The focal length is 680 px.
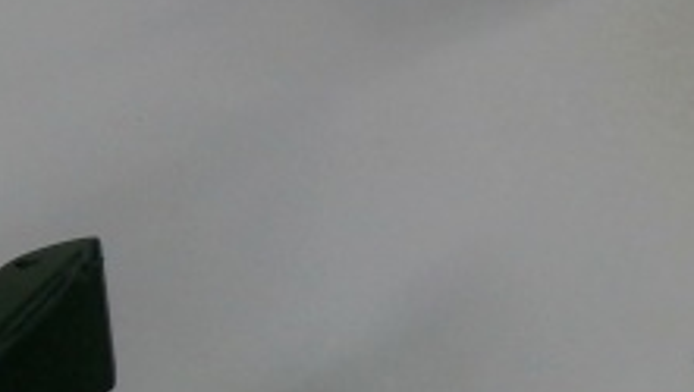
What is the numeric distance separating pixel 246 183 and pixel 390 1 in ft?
0.314

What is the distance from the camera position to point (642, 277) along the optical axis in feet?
0.583

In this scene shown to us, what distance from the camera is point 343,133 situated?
0.654 ft

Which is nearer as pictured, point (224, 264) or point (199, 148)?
point (224, 264)

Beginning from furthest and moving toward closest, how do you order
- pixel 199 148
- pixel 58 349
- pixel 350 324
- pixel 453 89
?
pixel 453 89, pixel 199 148, pixel 350 324, pixel 58 349

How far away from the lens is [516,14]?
0.800ft

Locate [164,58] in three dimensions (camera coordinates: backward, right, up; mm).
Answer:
(-212, -56, 43)

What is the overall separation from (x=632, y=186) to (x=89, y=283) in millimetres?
161

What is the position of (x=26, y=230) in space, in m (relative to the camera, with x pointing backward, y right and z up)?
(-0.169, -0.080, -0.009)

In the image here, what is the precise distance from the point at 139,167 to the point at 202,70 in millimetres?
42

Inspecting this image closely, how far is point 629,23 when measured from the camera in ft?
0.809

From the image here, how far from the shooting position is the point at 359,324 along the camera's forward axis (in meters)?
0.161

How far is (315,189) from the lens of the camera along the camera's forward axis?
7.31 inches

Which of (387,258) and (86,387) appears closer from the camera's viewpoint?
(86,387)

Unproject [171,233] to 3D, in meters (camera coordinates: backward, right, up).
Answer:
(-0.172, -0.045, -0.010)

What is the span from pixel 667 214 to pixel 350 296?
0.095 meters

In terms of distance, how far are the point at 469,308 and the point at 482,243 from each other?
2.1 cm

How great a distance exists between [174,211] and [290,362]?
52 millimetres

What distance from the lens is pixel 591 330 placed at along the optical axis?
16.6 centimetres

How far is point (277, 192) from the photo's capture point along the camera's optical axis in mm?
184

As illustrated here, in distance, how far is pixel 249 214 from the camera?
0.178 metres

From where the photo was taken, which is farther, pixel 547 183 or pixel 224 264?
pixel 547 183

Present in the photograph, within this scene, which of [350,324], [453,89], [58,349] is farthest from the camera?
[453,89]
